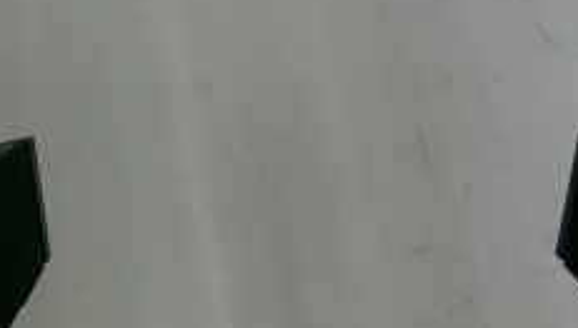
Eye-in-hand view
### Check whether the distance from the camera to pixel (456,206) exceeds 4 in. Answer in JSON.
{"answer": true}

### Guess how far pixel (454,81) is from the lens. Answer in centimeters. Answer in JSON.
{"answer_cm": 23.2}

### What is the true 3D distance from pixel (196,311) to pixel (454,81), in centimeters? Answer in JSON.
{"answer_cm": 14.1}

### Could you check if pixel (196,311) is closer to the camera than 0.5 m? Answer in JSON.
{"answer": true}

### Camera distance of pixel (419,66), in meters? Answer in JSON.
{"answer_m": 0.232}

